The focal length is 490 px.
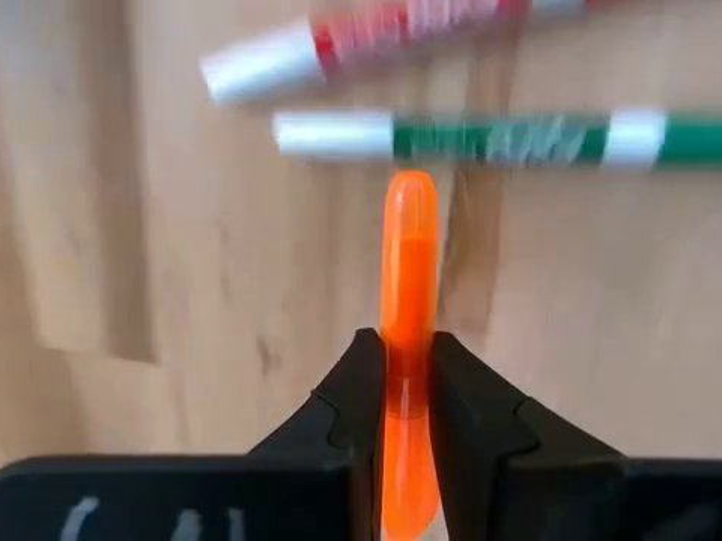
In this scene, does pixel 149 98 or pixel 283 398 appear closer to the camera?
pixel 149 98

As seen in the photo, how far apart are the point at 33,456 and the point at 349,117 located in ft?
0.59

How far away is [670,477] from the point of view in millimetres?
35

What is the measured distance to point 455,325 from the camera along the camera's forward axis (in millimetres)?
137

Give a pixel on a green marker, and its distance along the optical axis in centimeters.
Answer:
(530, 142), 11.0 centimeters

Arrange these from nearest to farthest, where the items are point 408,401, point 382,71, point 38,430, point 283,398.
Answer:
point 408,401 < point 382,71 < point 283,398 < point 38,430

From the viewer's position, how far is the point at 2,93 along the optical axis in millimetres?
137

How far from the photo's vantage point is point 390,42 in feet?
0.36

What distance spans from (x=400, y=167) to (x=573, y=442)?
3.20 inches

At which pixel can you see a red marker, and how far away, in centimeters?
(394, 35), 10.9 centimeters

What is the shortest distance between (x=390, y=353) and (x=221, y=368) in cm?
8.1

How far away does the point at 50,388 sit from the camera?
6.69 inches

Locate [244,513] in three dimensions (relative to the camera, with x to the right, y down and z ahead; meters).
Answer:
(-0.009, 0.018, 0.036)

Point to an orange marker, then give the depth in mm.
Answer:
(408, 257), 87 mm

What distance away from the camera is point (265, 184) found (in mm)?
133

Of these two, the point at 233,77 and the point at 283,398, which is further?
the point at 283,398

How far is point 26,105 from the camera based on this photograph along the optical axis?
137 millimetres

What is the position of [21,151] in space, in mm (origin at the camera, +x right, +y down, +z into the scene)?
(-98, -35, 141)

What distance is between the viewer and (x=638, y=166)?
11.5 centimetres

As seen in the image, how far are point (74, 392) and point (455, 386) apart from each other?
0.15 metres
